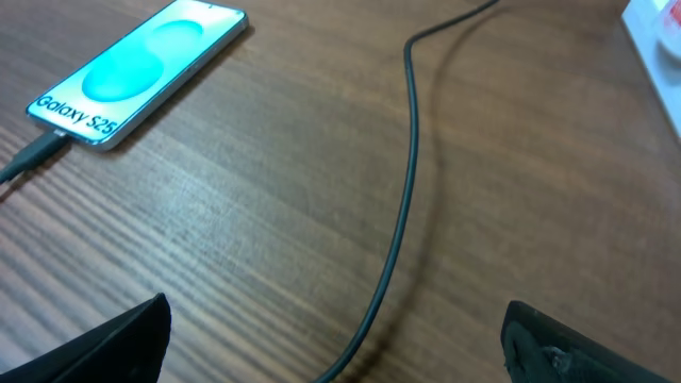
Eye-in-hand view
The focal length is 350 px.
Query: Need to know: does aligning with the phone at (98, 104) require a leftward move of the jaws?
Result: Yes.
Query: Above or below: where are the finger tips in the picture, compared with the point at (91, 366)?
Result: Above.
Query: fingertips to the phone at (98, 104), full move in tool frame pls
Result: Left: 14.2 cm; up: 3.3 cm; forward: 13.2 cm.
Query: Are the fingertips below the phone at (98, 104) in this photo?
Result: Yes.
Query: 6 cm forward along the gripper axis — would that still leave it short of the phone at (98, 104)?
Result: Yes.
